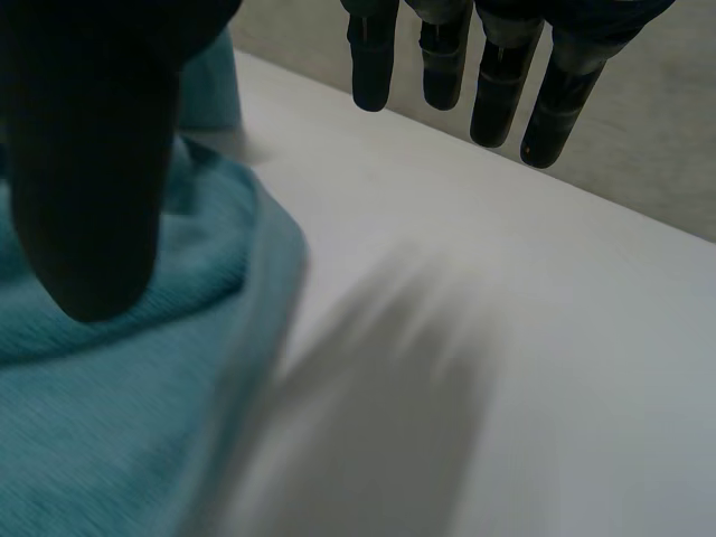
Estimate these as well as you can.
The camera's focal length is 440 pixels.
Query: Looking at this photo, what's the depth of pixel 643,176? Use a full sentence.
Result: The distance between the camera and pixel 643,176 comes out to 53.8 centimetres.
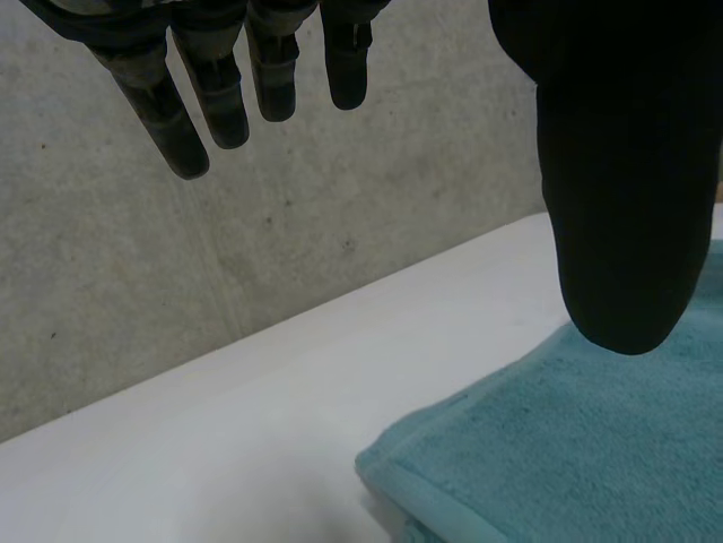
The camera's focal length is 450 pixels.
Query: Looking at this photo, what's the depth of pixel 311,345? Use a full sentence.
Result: The distance between the camera and pixel 311,345 comes out to 57.3 centimetres.
